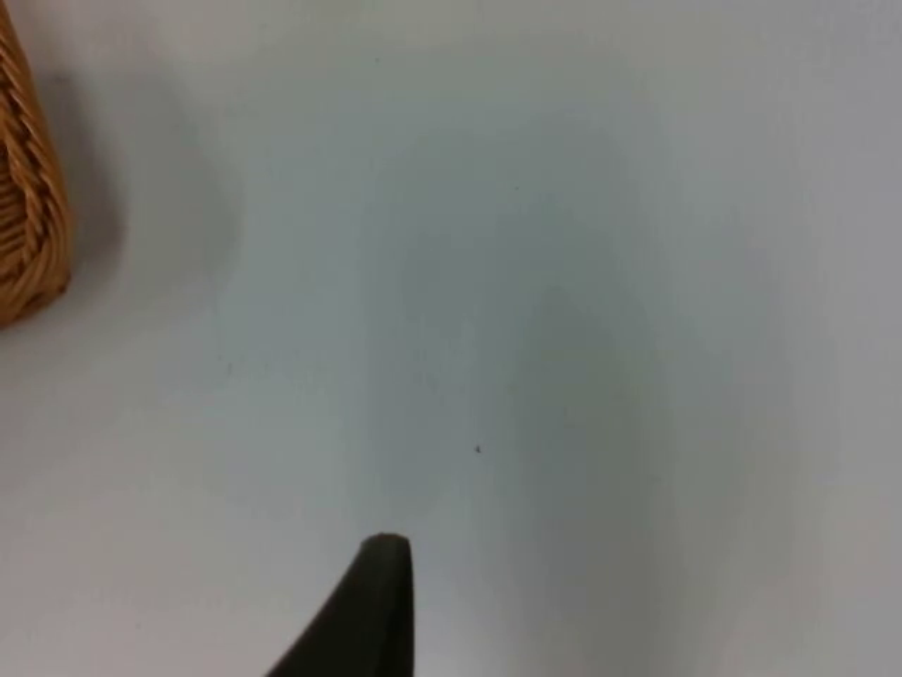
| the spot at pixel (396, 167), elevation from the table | 0.0 inches |
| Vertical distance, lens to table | 13.9 inches |
